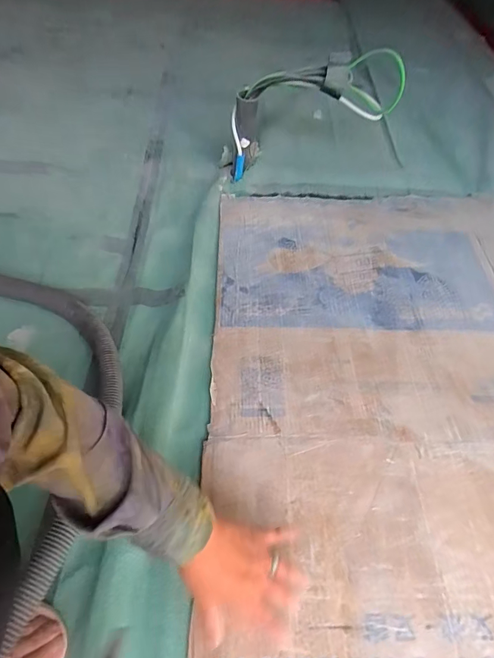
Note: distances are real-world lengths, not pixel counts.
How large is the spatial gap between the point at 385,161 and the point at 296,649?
1.23 m

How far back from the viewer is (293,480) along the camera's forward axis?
0.61 metres

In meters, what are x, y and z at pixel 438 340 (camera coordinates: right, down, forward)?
(0.364, 0.021, 0.776)

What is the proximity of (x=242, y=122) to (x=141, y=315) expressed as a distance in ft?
1.64

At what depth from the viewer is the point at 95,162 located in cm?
107.9

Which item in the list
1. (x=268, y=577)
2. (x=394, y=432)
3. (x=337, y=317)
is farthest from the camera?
(x=337, y=317)

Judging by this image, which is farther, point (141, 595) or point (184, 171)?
point (184, 171)

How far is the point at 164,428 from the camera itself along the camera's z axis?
0.64 meters

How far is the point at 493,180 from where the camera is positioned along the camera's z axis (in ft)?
3.74

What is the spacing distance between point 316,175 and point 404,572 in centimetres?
109.5

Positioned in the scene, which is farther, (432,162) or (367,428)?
(432,162)

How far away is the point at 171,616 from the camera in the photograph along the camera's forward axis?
0.51 m

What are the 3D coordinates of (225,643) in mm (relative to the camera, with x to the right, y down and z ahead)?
(-25, 378, 492)

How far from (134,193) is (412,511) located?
879mm

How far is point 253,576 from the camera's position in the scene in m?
0.44

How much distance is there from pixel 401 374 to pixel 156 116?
38.83 inches

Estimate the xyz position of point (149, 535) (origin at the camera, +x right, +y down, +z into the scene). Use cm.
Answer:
(-9.3, 19.6, 38.8)

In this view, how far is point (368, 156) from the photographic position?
124.6 cm

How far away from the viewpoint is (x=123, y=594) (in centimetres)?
50.9

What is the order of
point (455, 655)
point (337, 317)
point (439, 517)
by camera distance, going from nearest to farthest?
point (455, 655) < point (439, 517) < point (337, 317)

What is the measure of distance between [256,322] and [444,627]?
0.53 m

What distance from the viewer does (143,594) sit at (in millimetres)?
513

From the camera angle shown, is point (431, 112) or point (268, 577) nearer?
point (268, 577)
